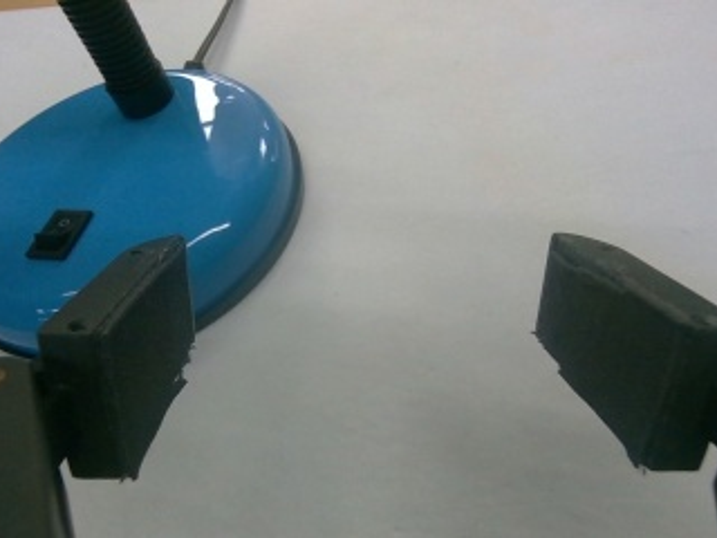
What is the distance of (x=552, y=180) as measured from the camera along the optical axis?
0.599ft

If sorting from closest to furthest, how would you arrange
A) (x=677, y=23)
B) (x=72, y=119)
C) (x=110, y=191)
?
(x=110, y=191) < (x=72, y=119) < (x=677, y=23)

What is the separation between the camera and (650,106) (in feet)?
0.66

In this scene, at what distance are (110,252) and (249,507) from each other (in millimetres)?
90

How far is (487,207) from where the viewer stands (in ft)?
0.58

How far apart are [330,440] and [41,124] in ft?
0.59

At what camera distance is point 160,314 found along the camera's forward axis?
0.273 feet

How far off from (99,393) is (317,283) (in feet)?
0.34

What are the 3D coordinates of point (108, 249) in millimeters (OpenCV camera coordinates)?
(-81, -6, 153)

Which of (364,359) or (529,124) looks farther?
(529,124)

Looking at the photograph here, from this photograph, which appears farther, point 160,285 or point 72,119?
point 72,119

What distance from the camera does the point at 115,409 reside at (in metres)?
0.07

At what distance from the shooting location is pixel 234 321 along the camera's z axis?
16.0 cm

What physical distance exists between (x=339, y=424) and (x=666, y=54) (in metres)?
0.21

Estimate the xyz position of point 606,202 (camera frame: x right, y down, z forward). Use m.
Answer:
(0.086, -0.023, 0.174)

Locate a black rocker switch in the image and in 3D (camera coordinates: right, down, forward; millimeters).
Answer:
(59, 234), at (-99, -11, 155)

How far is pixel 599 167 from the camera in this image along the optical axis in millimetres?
184

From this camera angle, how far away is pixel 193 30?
0.939 feet
